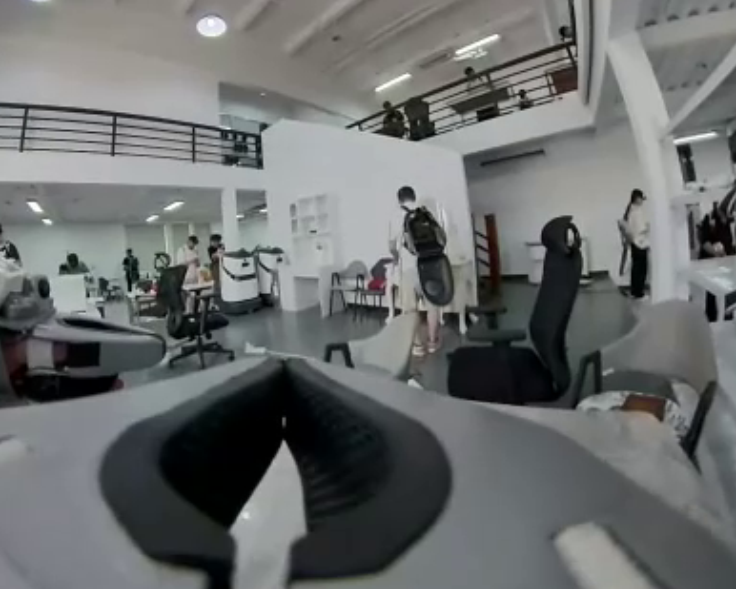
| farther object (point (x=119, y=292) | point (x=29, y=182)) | Point (x=119, y=292) |
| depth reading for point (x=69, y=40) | 1.85 m |
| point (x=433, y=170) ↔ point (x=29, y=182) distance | 6.01 m |
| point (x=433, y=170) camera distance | 3.66 m |
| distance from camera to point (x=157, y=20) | 2.96 m |
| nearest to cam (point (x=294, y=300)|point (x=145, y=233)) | Point (x=294, y=300) |
